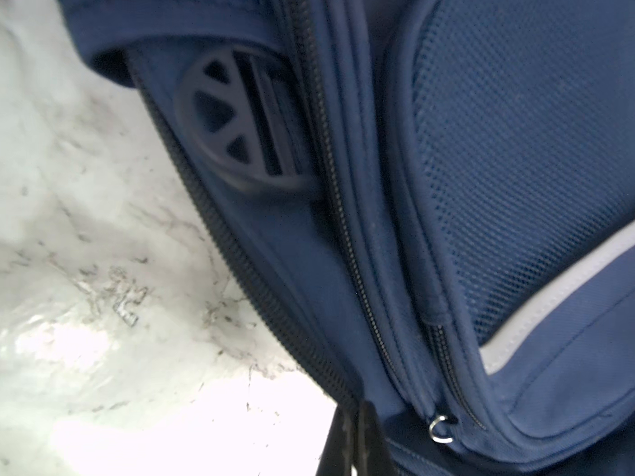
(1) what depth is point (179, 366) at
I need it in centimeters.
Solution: Looks like 10.8 centimeters.
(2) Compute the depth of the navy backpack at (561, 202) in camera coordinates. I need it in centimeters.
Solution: That's 9.8 centimeters.
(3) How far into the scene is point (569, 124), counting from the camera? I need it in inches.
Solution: I'd say 3.8 inches.
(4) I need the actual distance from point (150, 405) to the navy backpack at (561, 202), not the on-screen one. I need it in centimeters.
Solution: Best guess: 15.4 centimeters.
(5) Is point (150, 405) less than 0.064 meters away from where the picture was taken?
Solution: No
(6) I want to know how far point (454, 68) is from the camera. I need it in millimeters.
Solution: I'd say 77 millimeters.
